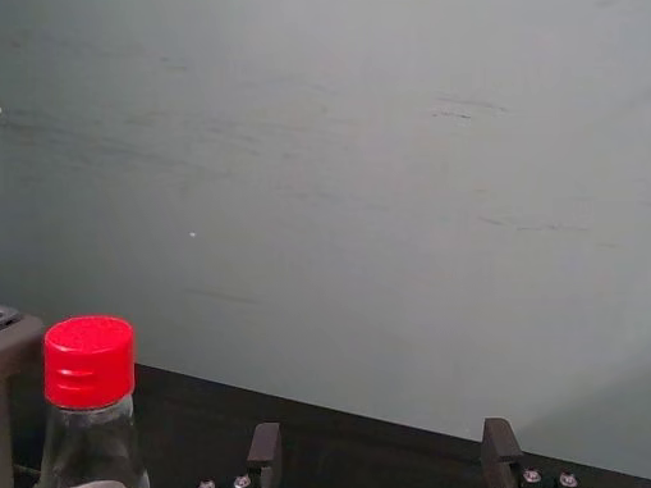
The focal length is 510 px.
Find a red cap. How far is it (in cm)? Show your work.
Position in the image: (87, 350)
Endpoints: (89, 317), (89, 407)
Span in pixels = 407 − 317 = 90 px
True span ≈ 3.2 cm
Distance from the camera = focal length × true span ÷ span in pixels = 510 × 3.2 ÷ 90 = 18.1 cm
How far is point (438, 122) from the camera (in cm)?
65.9
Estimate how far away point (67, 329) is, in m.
0.174
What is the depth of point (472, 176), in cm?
67.0
